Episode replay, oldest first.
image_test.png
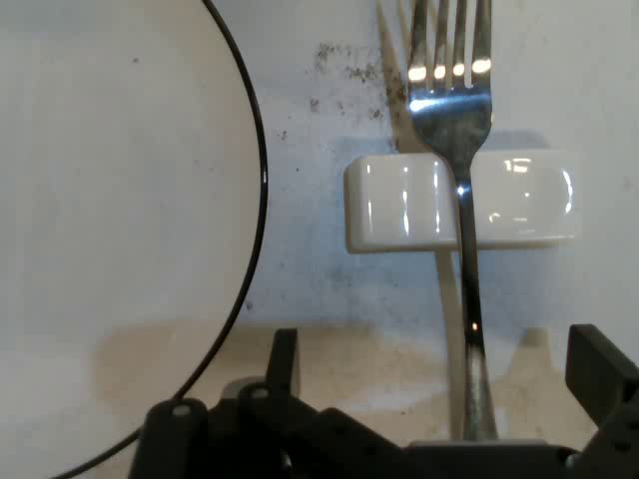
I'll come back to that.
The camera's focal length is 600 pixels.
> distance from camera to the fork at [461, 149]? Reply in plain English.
Measured from the camera, the fork at [461, 149] is 7.7 in away.
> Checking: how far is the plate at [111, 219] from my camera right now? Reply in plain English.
Measured from the camera, the plate at [111, 219] is 7.9 in away.
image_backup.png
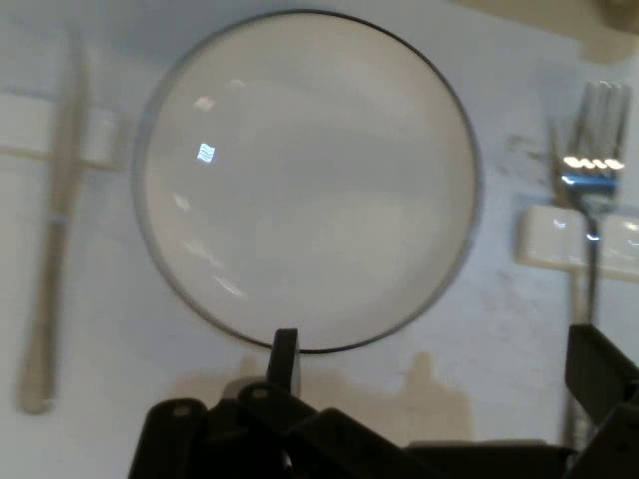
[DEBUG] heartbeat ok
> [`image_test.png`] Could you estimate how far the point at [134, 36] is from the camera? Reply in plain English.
The distance between the lens and the point at [134, 36] is 7.9 in.
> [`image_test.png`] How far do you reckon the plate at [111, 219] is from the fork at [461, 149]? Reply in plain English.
Between the plate at [111, 219] and the fork at [461, 149], the distance is 4.6 in.
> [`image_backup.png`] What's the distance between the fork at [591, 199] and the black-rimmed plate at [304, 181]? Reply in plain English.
From the fork at [591, 199] to the black-rimmed plate at [304, 181] it is 6.2 in.
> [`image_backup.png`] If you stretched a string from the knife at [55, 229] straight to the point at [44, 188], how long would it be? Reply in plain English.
The distance separating the knife at [55, 229] and the point at [44, 188] is roughly 1.0 in.
